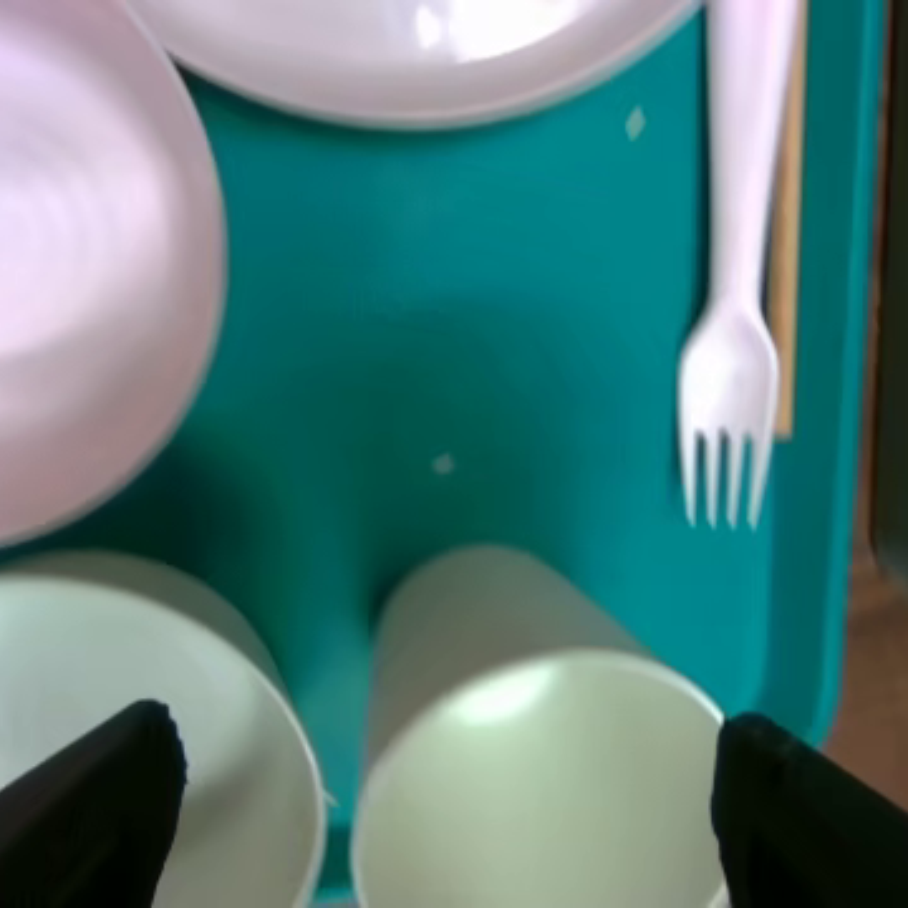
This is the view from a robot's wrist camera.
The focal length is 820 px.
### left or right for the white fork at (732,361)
right

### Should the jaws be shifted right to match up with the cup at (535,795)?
yes

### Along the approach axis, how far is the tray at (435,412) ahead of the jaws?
12.6 centimeters

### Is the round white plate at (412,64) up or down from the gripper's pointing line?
up

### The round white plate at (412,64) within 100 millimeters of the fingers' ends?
no

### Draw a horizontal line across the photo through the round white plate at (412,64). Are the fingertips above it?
no

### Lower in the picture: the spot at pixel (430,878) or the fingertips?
the spot at pixel (430,878)

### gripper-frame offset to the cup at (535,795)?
right 2.1 centimeters; down 9.2 centimeters; forward 7.3 centimeters

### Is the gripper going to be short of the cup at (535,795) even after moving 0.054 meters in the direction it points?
yes

